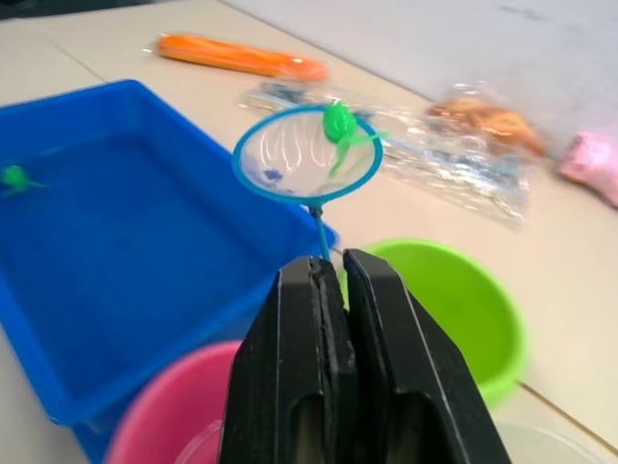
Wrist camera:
The distance between the lens and the green fish at (342, 125) is 19.3 centimeters.
Of the spot at (160, 61) and the spot at (456, 205), the lower depth value goes to the spot at (456, 205).
From the lens, the spot at (415, 95) is about 63.9 centimeters away.
The difference in camera distance, the spot at (501, 103) minus the spot at (110, 310), is 29.1 centimeters.
Relative to the camera, the spot at (405, 81) sits at a depth of 65.7 centimeters.
Seen from the camera, the spot at (189, 68) lies at a depth of 58.3 centimeters.
The distance from the green fish at (342, 125) to the spot at (110, 310) is 21.1 centimeters.
